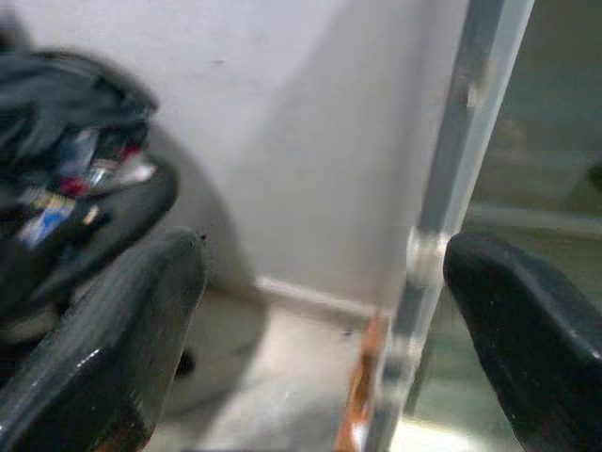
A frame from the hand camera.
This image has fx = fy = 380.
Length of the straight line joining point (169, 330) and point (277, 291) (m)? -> 0.953m
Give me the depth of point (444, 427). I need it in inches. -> 22.6in
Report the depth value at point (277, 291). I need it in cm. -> 101.7cm
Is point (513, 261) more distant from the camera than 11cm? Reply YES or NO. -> NO
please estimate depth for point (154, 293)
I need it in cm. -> 6.9cm
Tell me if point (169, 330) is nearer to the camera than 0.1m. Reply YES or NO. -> YES
